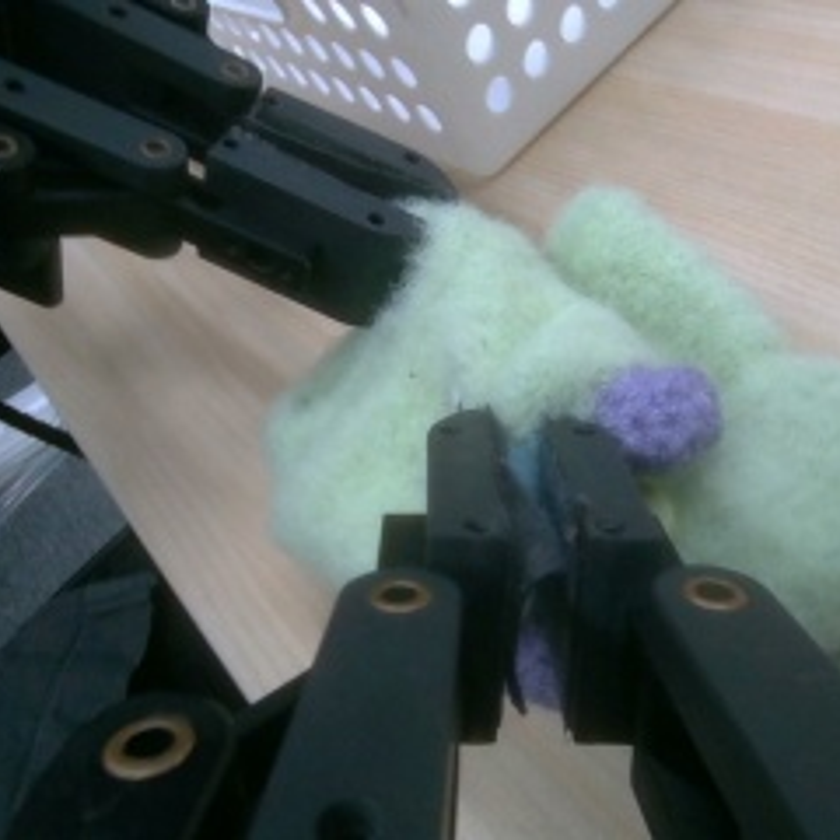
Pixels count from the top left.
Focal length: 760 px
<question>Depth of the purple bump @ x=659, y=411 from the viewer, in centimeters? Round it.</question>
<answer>It's 9 centimeters away.</answer>
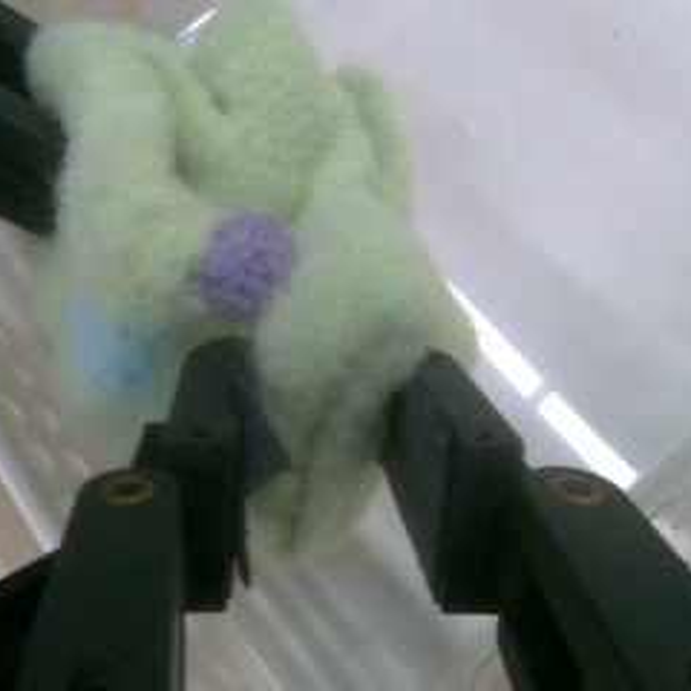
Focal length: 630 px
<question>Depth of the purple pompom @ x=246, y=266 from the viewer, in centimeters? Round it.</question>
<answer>It's 9 centimeters away.</answer>
